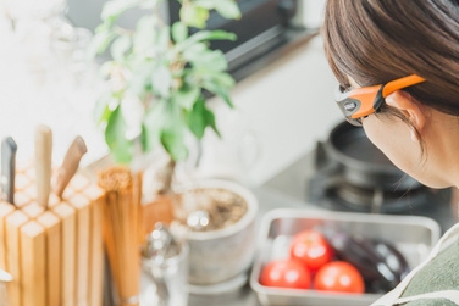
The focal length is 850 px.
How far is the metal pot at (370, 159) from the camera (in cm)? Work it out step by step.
Endpoints: (336, 125), (406, 191)
True size ≈ 19.4 cm
Size in pixels = sqrt((406 - 336)^2 + (191 - 125)^2) = 96 px
Distance = focal length * true size / size in pixels = 850 * 19.4 / 96 = 171.8 cm
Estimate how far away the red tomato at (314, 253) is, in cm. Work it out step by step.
Endpoints: (296, 234), (322, 267)
True size ≈ 7.0 cm
Size in pixels = sqrt((322 - 296)^2 + (267 - 234)^2) = 42 px
Distance = focal length * true size / size in pixels = 850 * 7.0 / 42 = 141.7 cm
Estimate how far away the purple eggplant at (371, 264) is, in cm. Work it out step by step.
Endpoints: (326, 228), (384, 292)
True size ≈ 14.3 cm
Size in pixels = sqrt((384 - 326)^2 + (292 - 228)^2) = 86 px
Distance = focal length * true size / size in pixels = 850 * 14.3 / 86 = 141.3 cm
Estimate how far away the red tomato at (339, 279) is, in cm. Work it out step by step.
Endpoints: (313, 279), (364, 283)
True size ≈ 8.2 cm
Size in pixels = sqrt((364 - 313)^2 + (283 - 279)^2) = 51 px
Distance = focal length * true size / size in pixels = 850 * 8.2 / 51 = 136.7 cm
